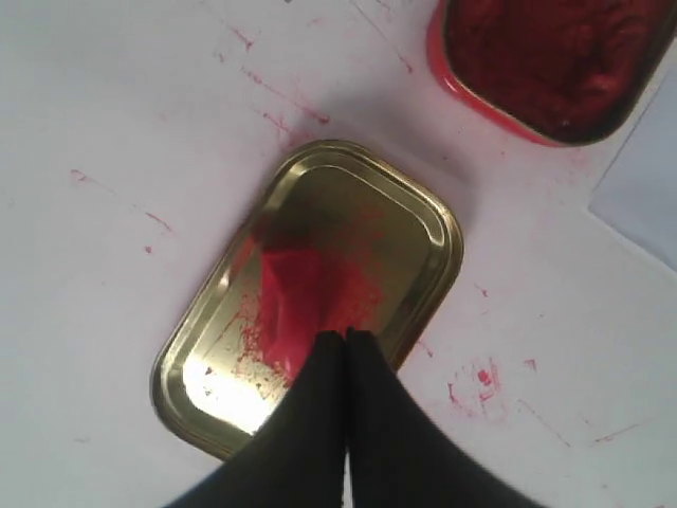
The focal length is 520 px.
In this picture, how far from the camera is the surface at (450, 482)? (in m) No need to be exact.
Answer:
The depth is 0.06 meters.
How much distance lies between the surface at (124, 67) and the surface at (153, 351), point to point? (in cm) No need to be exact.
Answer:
Somewhere around 11 centimeters.
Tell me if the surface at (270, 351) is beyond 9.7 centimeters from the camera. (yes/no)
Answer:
Yes.
